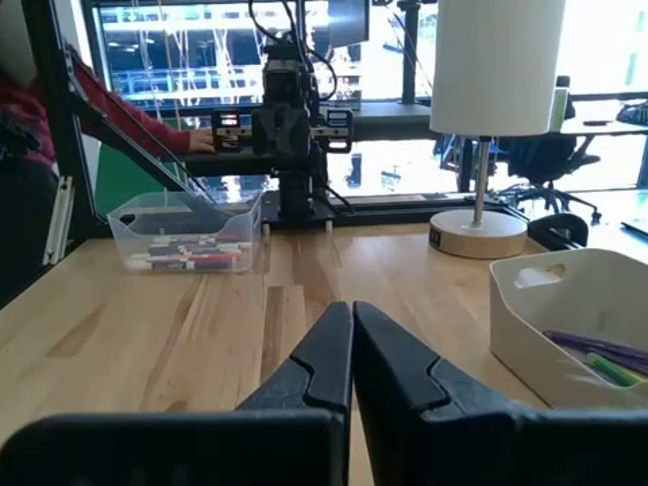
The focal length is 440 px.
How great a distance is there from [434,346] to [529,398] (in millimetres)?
95

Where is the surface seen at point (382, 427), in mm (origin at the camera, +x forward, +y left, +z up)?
(76, -10, -32)

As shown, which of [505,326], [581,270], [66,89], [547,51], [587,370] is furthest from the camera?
[66,89]

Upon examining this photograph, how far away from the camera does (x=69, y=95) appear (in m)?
0.655

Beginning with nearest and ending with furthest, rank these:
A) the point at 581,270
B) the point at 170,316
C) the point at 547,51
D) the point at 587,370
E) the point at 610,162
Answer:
the point at 587,370, the point at 581,270, the point at 170,316, the point at 547,51, the point at 610,162

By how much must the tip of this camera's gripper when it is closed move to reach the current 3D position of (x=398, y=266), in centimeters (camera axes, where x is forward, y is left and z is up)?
(49.3, -9.5, -1.4)

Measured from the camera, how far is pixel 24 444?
0.115ft

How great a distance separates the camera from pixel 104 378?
0.382m

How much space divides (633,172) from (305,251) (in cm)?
381.0

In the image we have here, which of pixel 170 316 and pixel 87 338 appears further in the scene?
pixel 170 316

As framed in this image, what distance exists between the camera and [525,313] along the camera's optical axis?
43.4 centimetres

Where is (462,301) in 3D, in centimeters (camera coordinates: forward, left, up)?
(50.4, -15.8, -6.7)

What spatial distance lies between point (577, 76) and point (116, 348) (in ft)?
13.057

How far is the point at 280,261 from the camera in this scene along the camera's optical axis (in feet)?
2.056

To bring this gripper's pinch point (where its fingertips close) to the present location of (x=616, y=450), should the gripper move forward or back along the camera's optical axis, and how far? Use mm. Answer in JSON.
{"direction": "back", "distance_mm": 73}

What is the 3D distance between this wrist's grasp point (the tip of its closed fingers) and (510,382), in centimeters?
31.5

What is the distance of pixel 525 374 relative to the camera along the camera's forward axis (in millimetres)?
372

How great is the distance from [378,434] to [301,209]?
0.683 metres

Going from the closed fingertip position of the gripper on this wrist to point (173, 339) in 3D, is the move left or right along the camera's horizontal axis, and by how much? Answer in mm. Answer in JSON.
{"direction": "left", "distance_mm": 162}

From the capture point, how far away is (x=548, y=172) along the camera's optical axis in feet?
8.996

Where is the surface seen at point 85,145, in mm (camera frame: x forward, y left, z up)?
(696, 387, 159)

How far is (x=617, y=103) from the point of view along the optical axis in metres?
3.443

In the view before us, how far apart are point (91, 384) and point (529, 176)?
9.582 feet

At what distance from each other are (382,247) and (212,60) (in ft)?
11.039

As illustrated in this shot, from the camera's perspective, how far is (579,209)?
11.239 feet

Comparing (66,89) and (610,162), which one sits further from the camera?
(610,162)
